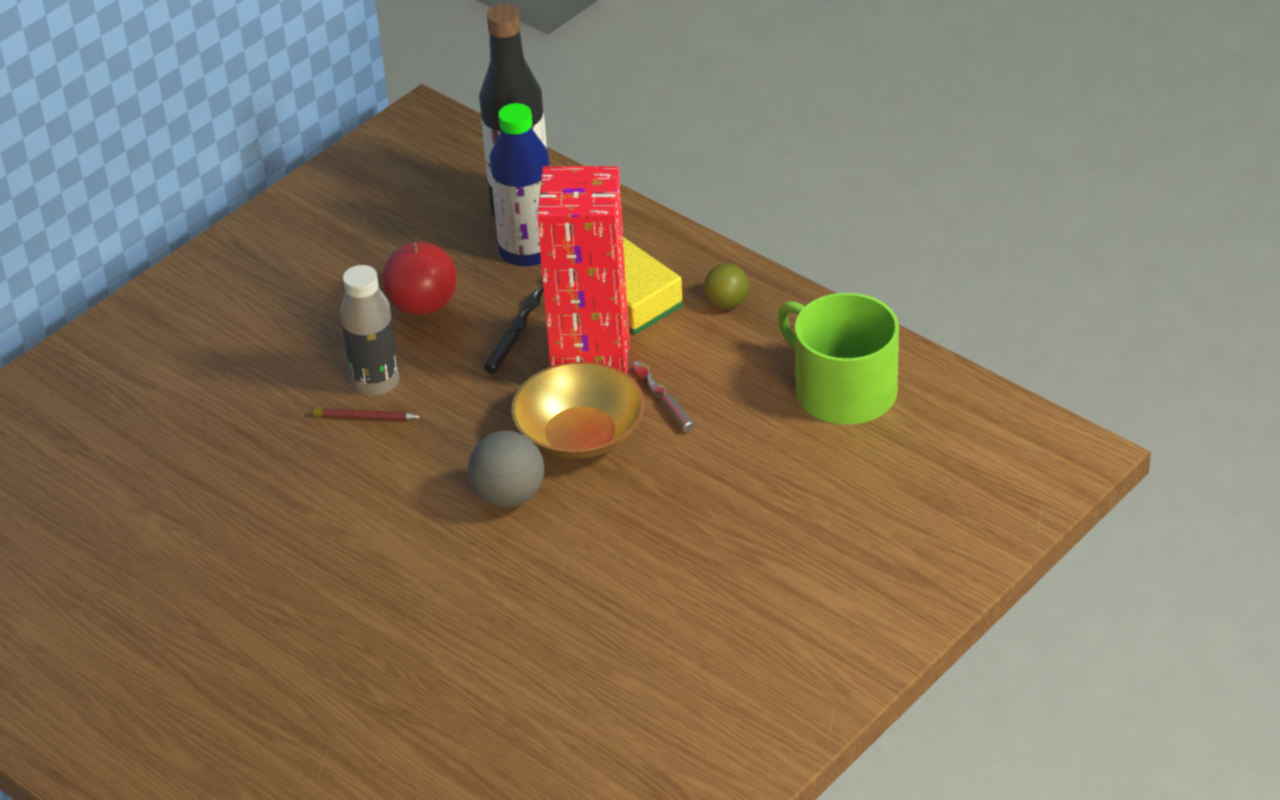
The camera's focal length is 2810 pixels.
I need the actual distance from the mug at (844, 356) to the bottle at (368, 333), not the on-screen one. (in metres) 0.44
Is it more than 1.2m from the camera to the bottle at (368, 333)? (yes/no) yes
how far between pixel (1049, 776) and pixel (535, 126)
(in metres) 1.17
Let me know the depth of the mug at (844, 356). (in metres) 2.58
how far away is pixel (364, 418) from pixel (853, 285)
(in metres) 1.64
